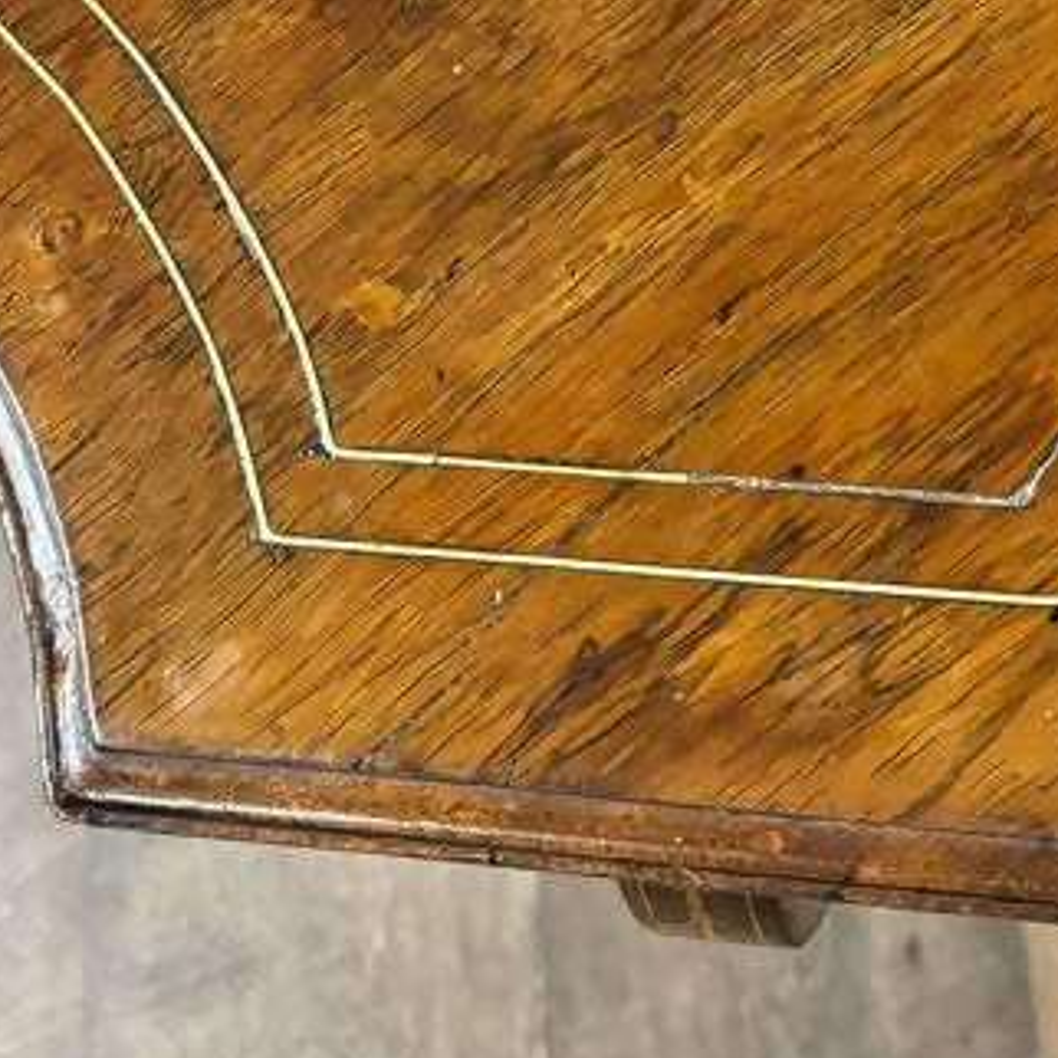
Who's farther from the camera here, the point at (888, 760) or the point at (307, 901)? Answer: The point at (307, 901) is the farther one.
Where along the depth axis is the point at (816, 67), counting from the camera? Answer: About 79 cm.
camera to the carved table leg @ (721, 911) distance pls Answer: Depth: 79 cm.
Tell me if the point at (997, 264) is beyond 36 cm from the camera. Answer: yep
